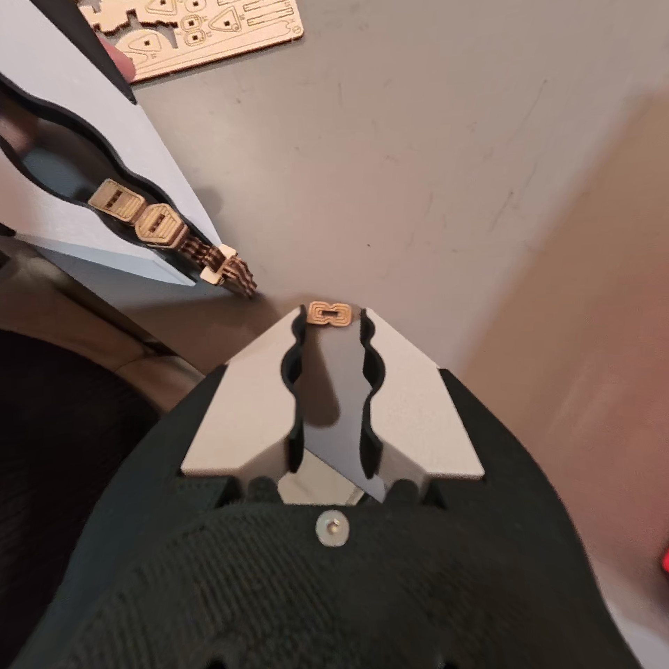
If I drew a straight line from pixel (x=275, y=91) to pixel (x=613, y=174), how long would it be? [metres] Use a full sentence.
=> Pixel (x=275, y=91) and pixel (x=613, y=174) are 0.201 m apart.
what depth is pixel (x=275, y=91) at
[metres] Use a full sentence.
=> The photo places pixel (x=275, y=91) at a depth of 0.166 m.
Pixel (x=198, y=46) — depth? [metres] Use a full sentence.
=> The camera is separated from pixel (x=198, y=46) by 0.166 m.
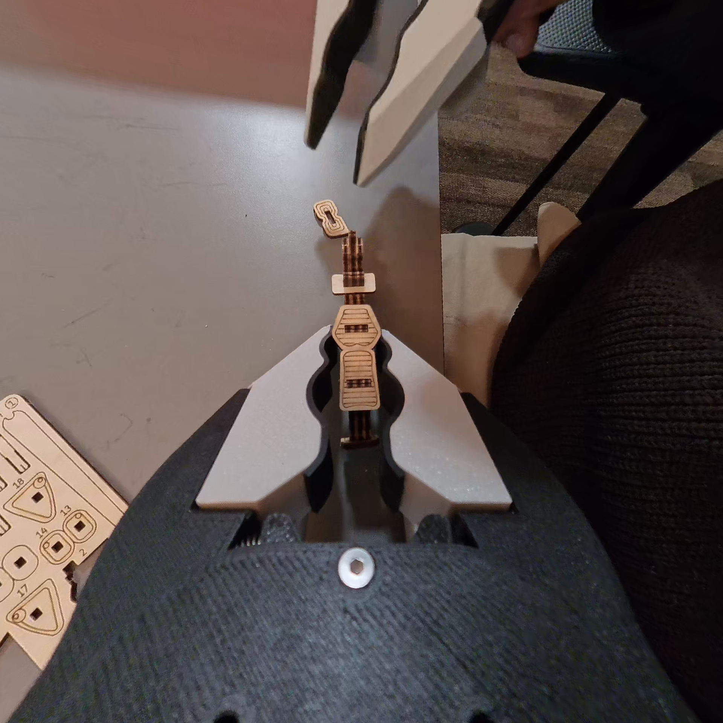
If I drew a straight line from pixel (x=652, y=565) to pixel (x=315, y=420), how long would it be? [metres] Use a full sentence.
=> Pixel (x=652, y=565) and pixel (x=315, y=420) are 0.171 m apart.
what depth is pixel (x=652, y=565) at
[metres] Use a full sentence.
=> The photo places pixel (x=652, y=565) at a depth of 0.137 m.
Pixel (x=144, y=351) — depth? [metres] Use a full sentence.
=> The camera is separated from pixel (x=144, y=351) by 0.144 m.
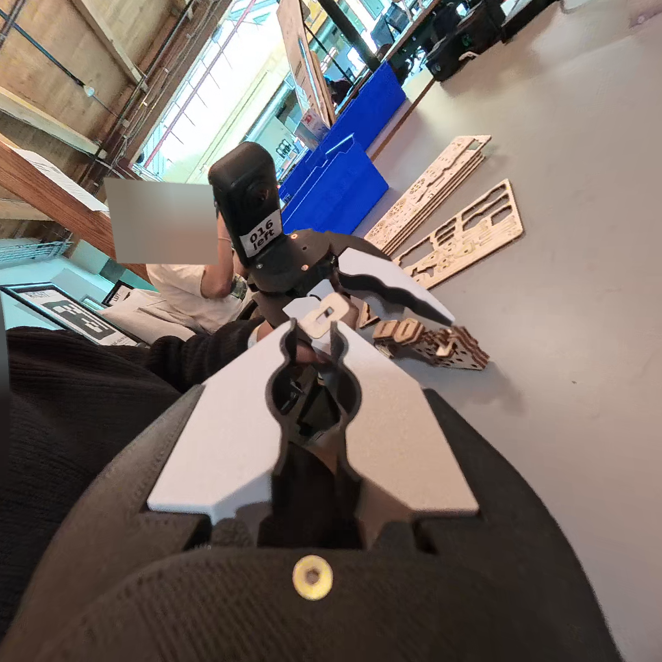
If I drew a straight line from pixel (x=512, y=306) to pixel (x=625, y=376), how long would it be? [metres] Use a full sentence.
=> Pixel (x=512, y=306) and pixel (x=625, y=376) are 0.080 m apart.
what depth is pixel (x=51, y=100) at
[metres] Use a full sentence.
=> The photo places pixel (x=51, y=100) at a depth of 3.862 m.
Pixel (x=104, y=388) — depth? [metres] Use a full sentence.
=> The camera is separated from pixel (x=104, y=388) by 0.295 m.
